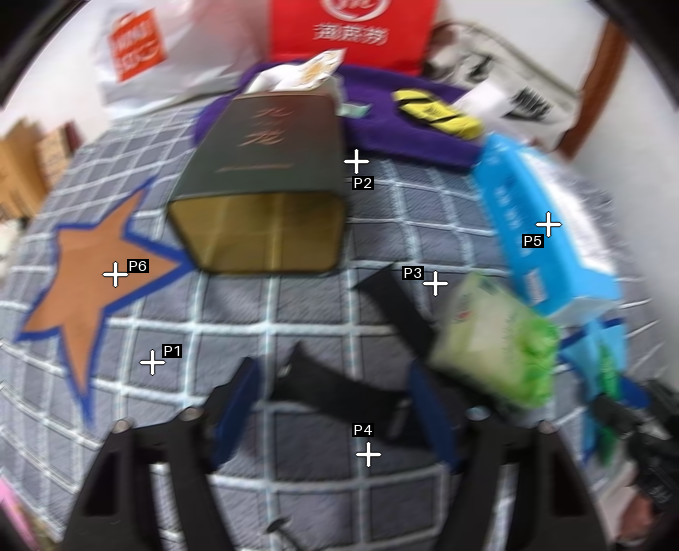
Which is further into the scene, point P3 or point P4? point P3
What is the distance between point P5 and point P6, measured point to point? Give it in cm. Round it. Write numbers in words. twenty-eight centimetres
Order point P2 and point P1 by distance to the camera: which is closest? point P1
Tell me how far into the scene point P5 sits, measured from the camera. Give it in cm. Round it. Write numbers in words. twelve centimetres
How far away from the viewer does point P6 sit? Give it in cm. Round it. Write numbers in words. thirteen centimetres
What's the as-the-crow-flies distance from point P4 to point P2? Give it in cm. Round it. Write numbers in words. twenty-one centimetres
